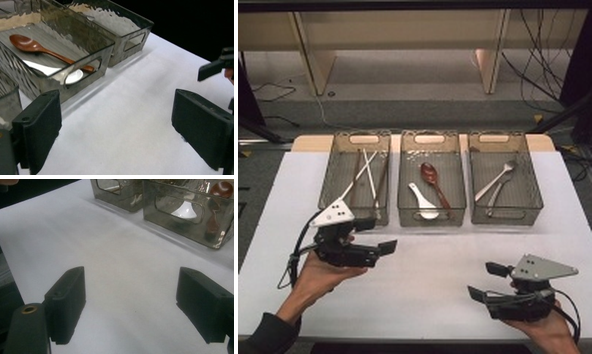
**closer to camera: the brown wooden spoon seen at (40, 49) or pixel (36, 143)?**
Pixel (36, 143).

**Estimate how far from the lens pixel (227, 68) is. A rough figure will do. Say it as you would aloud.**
Two hundred sixty-three millimetres.

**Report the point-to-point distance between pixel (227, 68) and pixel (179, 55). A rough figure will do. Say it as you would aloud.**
Two hundred twenty-six millimetres.

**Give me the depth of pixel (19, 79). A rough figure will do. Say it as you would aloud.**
Two hundred twenty-three millimetres.

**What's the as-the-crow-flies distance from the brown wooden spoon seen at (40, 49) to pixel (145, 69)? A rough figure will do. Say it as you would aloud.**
Two hundred thirty-eight millimetres.

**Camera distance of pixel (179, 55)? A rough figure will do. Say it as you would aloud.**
Four hundred eighty millimetres.

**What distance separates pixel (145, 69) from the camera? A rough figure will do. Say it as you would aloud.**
Three hundred eighty-six millimetres.

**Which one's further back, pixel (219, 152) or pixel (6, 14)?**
Pixel (6, 14).

